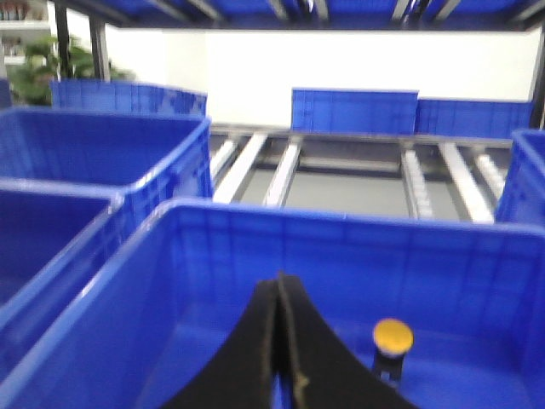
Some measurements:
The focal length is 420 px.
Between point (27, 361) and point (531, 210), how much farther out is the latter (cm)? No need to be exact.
Roughly 32 cm.

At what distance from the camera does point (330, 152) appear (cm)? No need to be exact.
Roughly 114 cm.

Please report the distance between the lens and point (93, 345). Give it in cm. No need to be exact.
Roughly 36 cm.

